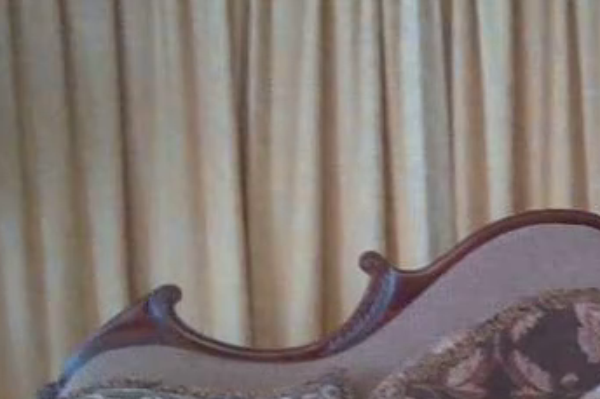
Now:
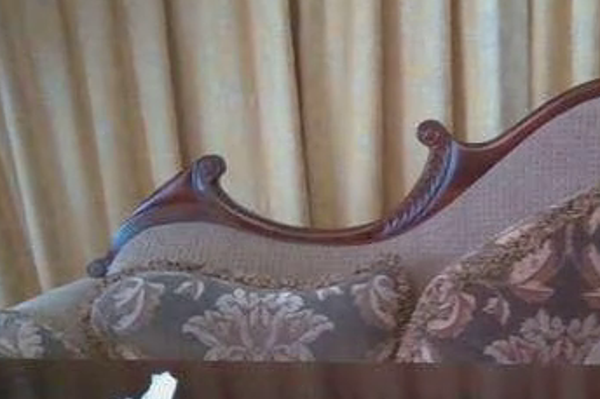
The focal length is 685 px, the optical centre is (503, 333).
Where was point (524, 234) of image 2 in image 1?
[457, 343]
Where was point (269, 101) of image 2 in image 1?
[217, 239]
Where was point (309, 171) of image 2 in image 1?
[253, 301]
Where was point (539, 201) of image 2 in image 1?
[469, 317]
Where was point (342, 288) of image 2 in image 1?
[293, 398]
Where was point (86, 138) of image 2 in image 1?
[34, 275]
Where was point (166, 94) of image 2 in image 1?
[118, 234]
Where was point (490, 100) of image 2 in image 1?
[420, 235]
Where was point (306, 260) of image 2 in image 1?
[257, 376]
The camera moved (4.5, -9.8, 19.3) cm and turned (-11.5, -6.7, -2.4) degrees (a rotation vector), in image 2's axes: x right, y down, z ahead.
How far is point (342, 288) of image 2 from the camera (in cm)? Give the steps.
Match in image 1: (293, 398)
Lens distortion: small
With the camera's turn undone = (293, 398) rotated by (11.5, 6.7, 2.4) degrees = (378, 253)
Shift in x = 378 - 342 = 36 px
Pixels from centre = 378 - 503 = -125 px
Depth = (focal length * move right - pixels from centre * move ahead) / shift = (685 * 4.5 - (-125) * 19.3) / 36 = (3082.5 - (-2412.5)) / 36 = 5495 / 36 = 152.6 cm
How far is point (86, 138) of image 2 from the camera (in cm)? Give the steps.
Match in image 1: (34, 275)
Lens distortion: too large to triangulate
Estimated depth: about 218.1 cm
